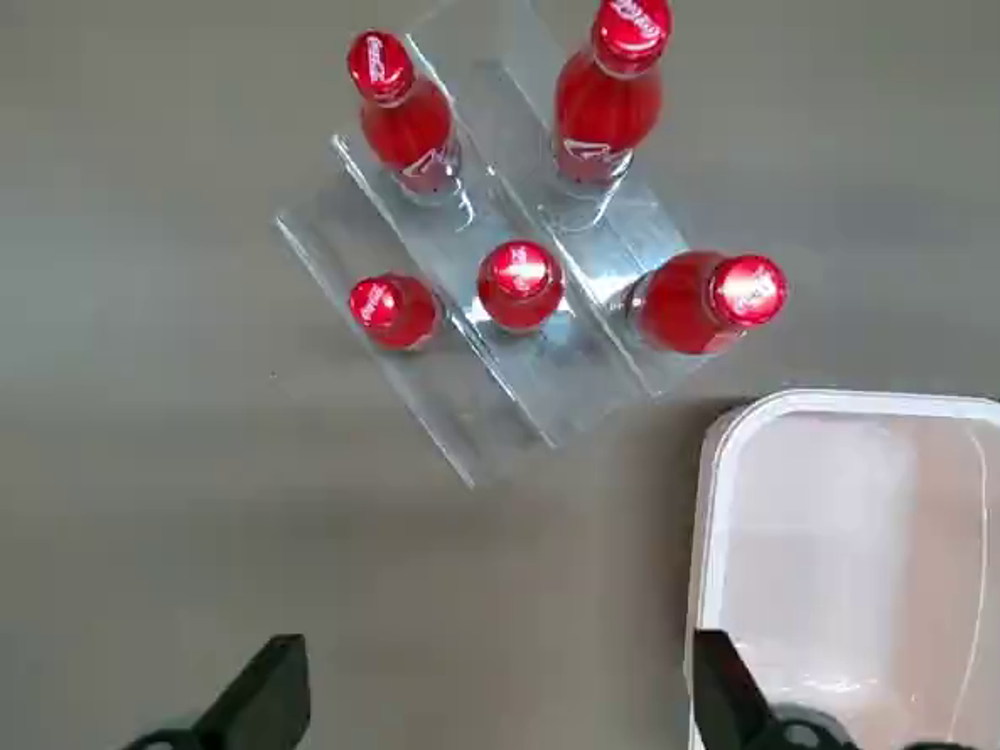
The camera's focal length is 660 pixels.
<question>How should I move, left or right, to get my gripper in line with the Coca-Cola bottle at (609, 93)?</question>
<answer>right</answer>
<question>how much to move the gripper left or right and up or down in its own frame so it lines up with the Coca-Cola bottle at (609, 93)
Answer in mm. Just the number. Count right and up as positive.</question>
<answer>(37, 175)</answer>
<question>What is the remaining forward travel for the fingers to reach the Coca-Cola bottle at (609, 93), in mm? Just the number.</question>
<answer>147</answer>
